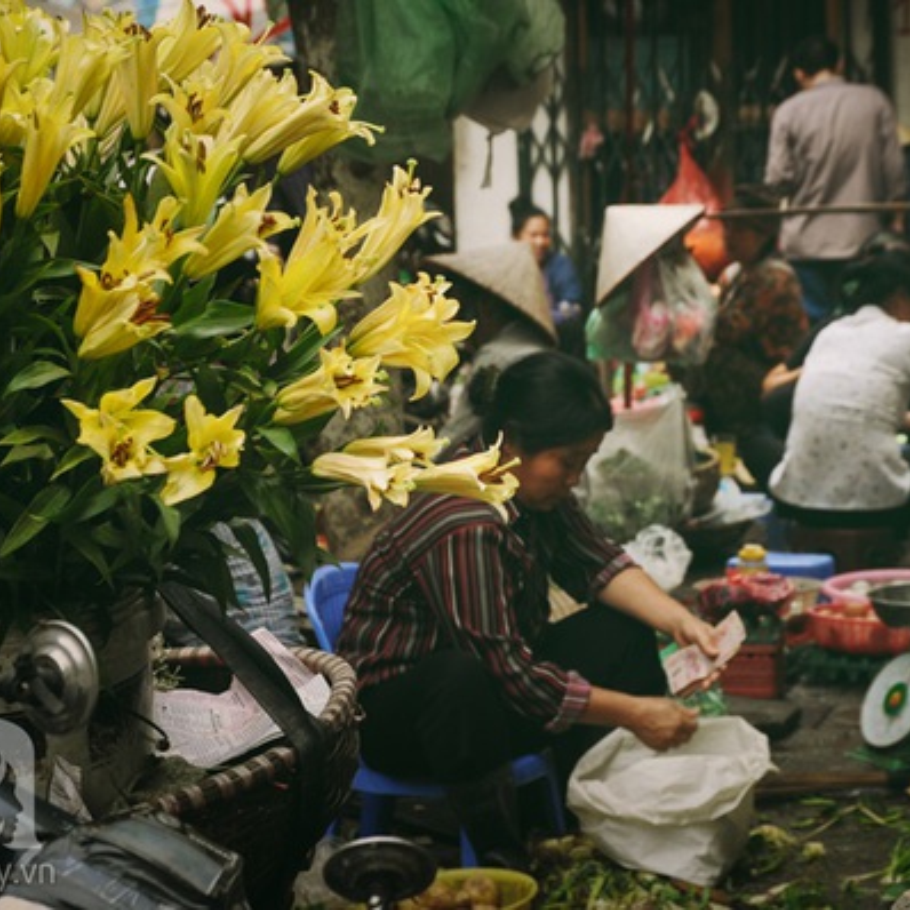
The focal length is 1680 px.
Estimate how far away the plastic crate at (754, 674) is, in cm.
590.2
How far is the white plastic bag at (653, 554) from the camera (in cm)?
644.9
